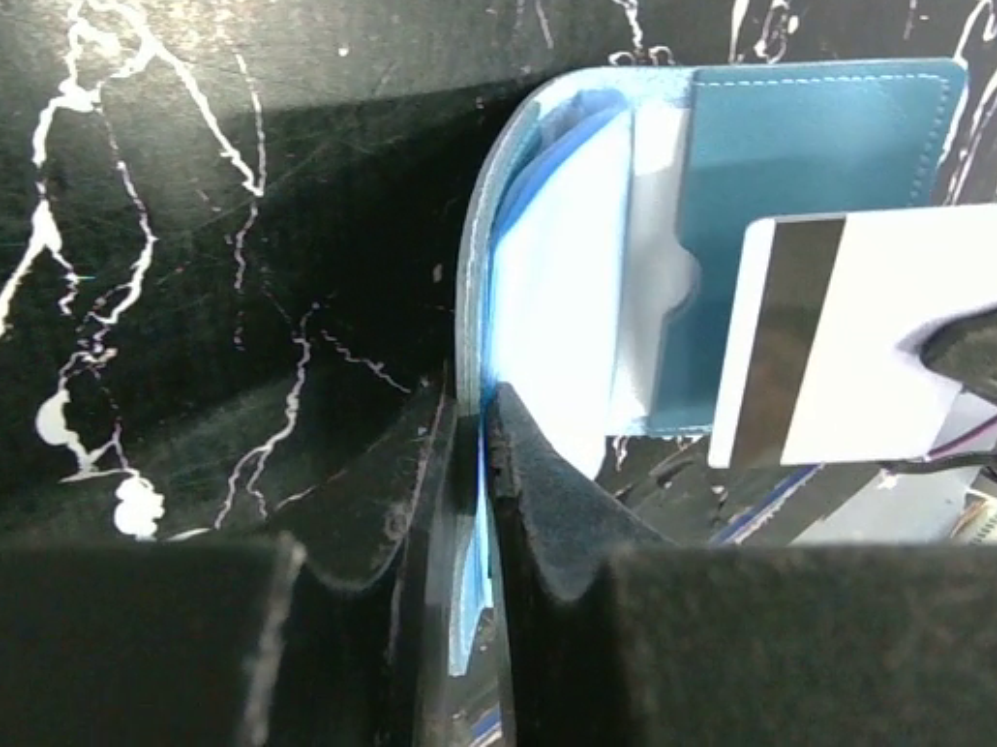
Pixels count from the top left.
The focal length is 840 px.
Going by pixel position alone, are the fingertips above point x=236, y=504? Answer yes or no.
yes
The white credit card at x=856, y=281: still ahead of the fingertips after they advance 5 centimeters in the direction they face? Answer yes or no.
no
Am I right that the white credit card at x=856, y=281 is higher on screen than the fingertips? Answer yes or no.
yes
